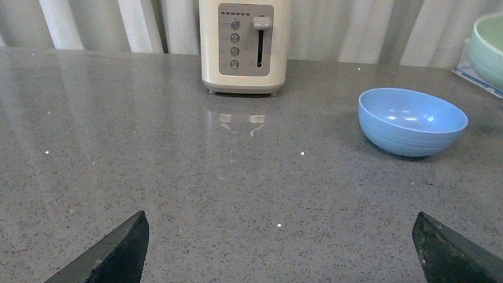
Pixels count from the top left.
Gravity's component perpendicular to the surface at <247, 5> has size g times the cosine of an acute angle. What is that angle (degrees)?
88

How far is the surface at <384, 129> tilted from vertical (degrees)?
18

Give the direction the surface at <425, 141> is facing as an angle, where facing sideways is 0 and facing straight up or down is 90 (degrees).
16

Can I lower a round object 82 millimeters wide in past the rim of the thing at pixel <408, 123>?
yes

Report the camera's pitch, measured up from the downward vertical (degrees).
61

